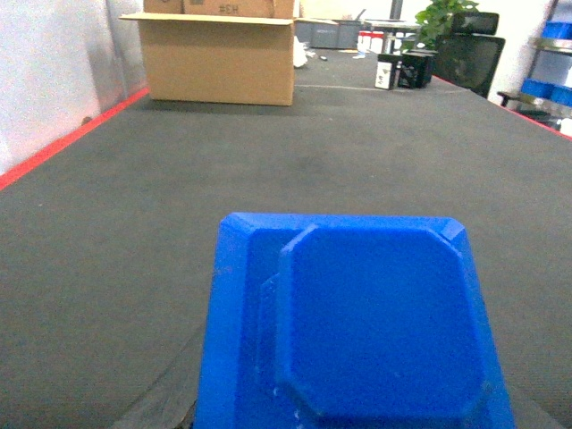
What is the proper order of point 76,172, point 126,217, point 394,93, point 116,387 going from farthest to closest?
point 394,93, point 76,172, point 126,217, point 116,387

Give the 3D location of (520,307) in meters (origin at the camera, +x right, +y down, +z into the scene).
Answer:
(0.260, 0.095, 0.412)

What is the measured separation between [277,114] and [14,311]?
0.854 meters

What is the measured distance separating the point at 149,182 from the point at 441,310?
0.665 metres

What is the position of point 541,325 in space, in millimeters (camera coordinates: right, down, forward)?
(268, 110, 389)

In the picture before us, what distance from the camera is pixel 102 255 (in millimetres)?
466

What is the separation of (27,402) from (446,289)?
14.61 inches

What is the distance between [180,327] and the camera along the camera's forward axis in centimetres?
37.2

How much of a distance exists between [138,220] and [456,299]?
55.0 cm

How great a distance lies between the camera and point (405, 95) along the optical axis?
142.1cm

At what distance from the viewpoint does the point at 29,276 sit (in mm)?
427

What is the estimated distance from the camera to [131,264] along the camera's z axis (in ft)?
1.482

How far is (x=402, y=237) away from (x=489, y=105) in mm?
1500

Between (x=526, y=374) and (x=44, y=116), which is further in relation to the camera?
(x=44, y=116)

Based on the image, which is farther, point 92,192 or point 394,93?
point 394,93

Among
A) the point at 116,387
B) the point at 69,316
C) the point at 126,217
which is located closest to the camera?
the point at 116,387

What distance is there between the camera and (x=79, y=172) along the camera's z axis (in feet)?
2.239

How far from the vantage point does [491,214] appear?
23.76 inches

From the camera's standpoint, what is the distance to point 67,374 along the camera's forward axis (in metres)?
0.323

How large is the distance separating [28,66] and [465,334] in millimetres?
957

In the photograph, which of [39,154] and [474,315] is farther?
[39,154]

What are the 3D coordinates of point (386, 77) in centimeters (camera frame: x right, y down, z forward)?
(38.3, -61.1, 148.7)

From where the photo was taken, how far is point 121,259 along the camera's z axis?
46.0 cm
